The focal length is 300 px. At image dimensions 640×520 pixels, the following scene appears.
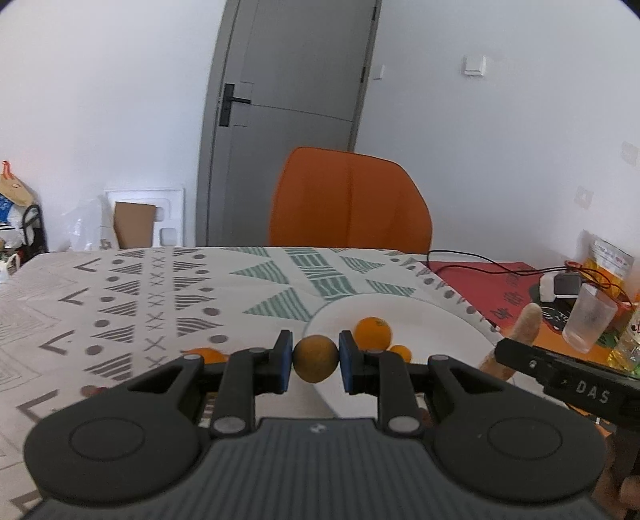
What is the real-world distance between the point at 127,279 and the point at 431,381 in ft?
1.213

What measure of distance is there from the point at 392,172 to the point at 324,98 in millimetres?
970

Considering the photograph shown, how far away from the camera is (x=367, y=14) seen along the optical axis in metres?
1.284

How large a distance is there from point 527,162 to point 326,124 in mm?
1155

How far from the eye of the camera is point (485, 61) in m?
0.759

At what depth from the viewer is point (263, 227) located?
1705 mm

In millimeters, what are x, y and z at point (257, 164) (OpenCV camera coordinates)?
(-328, -564, 1533)

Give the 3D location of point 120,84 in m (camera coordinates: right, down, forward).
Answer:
(-1.005, -0.932, 1.046)

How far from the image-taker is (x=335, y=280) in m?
0.412

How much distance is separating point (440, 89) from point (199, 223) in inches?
54.72

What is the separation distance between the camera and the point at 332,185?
750 mm

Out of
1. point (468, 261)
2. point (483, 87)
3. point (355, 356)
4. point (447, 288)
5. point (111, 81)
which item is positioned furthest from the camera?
point (111, 81)

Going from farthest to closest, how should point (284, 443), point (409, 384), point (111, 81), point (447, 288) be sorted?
1. point (111, 81)
2. point (447, 288)
3. point (409, 384)
4. point (284, 443)

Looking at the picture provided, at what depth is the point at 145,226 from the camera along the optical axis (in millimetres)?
1397

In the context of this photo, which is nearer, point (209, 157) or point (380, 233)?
point (380, 233)

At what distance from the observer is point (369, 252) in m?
0.533

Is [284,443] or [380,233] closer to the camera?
[284,443]

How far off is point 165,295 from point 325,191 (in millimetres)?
516

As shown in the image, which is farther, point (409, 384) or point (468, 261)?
point (468, 261)

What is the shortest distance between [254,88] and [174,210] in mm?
778

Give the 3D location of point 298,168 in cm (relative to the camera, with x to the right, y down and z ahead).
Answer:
(-4.6, -23.8, 68.9)

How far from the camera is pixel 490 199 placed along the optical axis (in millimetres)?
864

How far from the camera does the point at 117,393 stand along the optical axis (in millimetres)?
61
